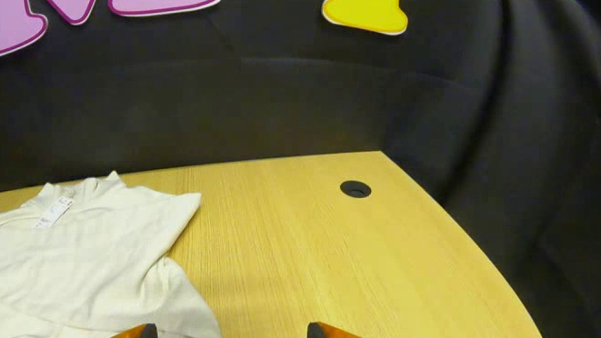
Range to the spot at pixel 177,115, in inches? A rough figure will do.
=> It's roughly 18 inches from the lens.
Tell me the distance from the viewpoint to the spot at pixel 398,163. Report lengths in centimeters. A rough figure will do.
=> Looks like 71 centimeters.
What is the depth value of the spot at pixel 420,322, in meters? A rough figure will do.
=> I'd estimate 0.27 meters.
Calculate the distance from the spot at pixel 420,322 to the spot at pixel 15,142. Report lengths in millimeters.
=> About 699 millimeters.
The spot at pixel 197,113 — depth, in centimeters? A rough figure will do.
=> The spot at pixel 197,113 sits about 46 centimeters away.
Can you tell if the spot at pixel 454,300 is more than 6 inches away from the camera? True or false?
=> true
